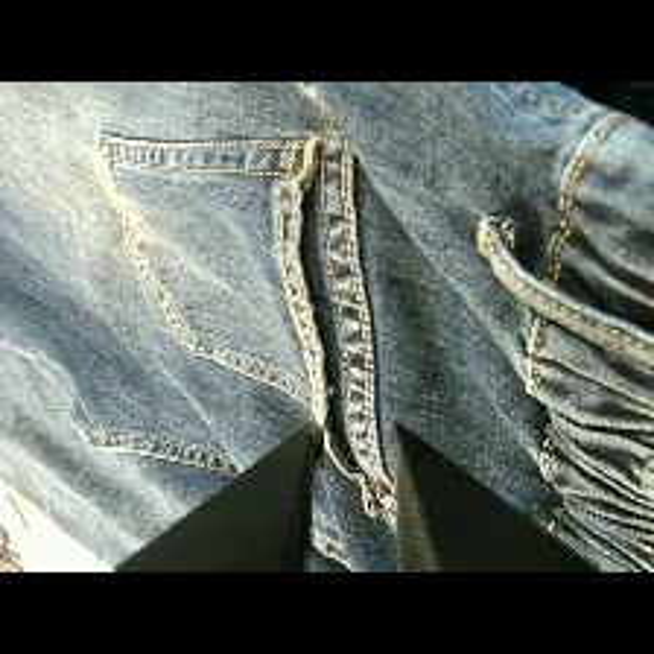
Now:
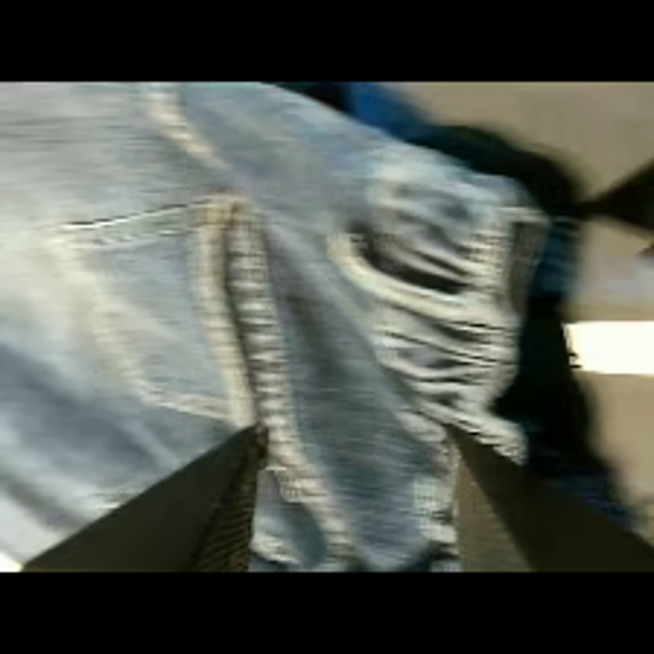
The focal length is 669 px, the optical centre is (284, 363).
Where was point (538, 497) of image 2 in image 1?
on the gripper
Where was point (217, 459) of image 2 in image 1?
on the gripper
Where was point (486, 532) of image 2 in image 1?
on the gripper
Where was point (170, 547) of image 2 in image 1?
on the gripper
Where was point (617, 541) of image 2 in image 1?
on the gripper
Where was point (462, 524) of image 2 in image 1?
on the gripper
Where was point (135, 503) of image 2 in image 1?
on the gripper
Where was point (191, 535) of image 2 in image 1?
on the gripper
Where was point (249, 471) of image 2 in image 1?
on the gripper
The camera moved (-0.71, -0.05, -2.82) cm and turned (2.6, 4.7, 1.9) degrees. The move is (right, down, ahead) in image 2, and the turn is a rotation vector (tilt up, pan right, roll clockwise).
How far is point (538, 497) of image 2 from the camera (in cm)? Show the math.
Same point in image 1: it moves with the camera, so can't triangulate
Depth by eye ≈ 12.2 cm
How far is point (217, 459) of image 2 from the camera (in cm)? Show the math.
Same point in image 1: it moves with the camera, so can't triangulate
Depth by eye ≈ 14.1 cm
